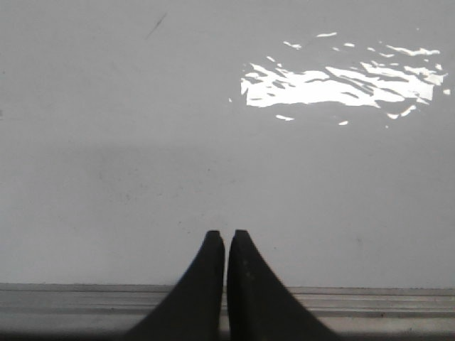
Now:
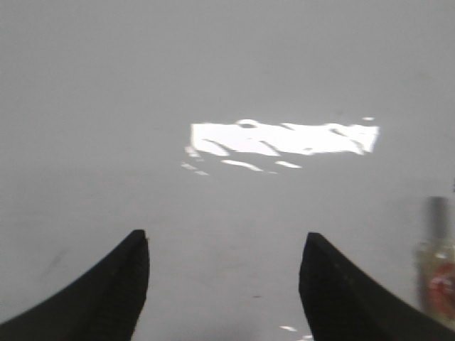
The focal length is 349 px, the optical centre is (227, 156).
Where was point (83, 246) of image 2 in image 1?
[173, 25]
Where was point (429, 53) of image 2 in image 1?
out of view
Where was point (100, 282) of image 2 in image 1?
on the gripper
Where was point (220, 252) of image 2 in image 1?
[306, 34]
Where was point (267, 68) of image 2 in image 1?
out of view
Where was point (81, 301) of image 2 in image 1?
on the gripper
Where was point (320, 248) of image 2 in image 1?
on the gripper
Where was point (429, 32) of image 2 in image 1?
out of view
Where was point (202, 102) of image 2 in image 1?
out of view
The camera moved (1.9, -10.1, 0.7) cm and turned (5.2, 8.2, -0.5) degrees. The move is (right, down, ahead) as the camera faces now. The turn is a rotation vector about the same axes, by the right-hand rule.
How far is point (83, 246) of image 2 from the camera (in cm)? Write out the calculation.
In image 1: (173, 25)
Lens distortion: small
With the camera's turn undone = (173, 25) rotated by (-5.2, -8.2, 0.5) degrees = (124, 56)
Disparity in y = 56 - 246 = -190 px
Pixels from centre = 56 - 156 = -100 px
Depth = (focal length × move down - pixels from centre × move ahead) / disparity = (349 × (-10.1) - (-100) × 0.7) / (-190) = (-3524.9 - (-70)) / (-190) = -3454.9 / (-190) = 18.2 cm
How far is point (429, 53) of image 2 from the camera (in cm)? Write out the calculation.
In image 1: out of view, so can't triangulate
Estimated depth ≈ 24.7 cm
